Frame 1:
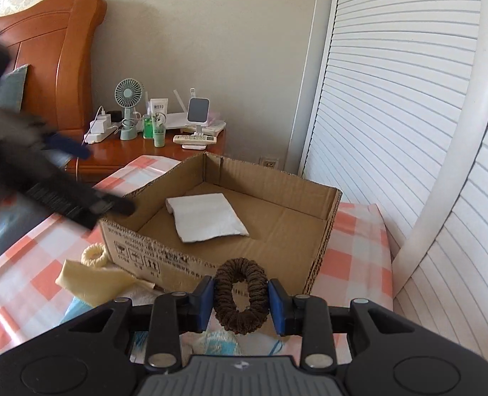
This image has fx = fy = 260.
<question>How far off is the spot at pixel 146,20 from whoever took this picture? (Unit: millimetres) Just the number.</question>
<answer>807</answer>
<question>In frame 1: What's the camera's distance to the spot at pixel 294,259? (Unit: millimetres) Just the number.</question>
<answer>345</answer>
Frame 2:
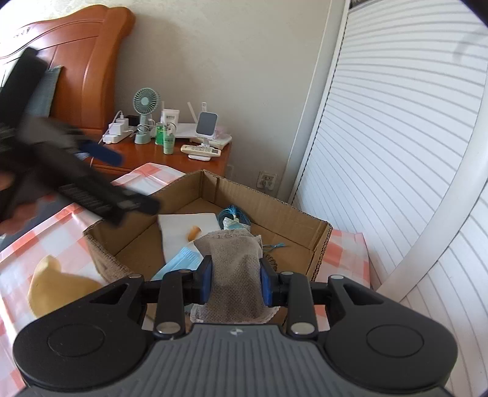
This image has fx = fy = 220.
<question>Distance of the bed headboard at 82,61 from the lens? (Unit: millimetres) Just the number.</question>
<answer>614</answer>
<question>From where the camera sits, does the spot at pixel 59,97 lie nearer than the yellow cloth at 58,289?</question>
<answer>no</answer>
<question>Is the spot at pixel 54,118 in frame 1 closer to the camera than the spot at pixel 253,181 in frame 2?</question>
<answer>yes</answer>
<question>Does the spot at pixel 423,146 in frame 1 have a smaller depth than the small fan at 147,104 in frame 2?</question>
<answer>yes</answer>
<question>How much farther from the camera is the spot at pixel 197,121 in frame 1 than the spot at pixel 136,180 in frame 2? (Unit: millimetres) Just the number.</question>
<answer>331</answer>
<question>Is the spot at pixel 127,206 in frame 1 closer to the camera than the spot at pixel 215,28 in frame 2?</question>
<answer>yes</answer>
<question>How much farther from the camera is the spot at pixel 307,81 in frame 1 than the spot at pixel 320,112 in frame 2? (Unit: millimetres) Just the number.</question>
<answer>125</answer>
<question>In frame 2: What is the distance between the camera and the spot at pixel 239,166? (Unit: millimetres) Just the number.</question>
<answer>1075</answer>
